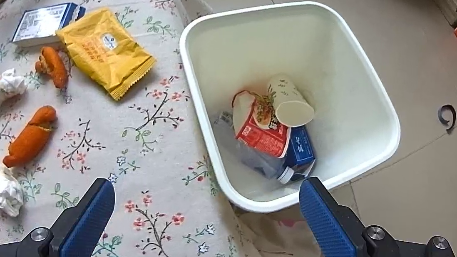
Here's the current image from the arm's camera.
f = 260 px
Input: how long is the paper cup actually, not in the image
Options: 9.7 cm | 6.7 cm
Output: 9.7 cm
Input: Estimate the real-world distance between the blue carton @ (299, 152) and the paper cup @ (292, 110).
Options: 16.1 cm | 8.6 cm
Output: 8.6 cm
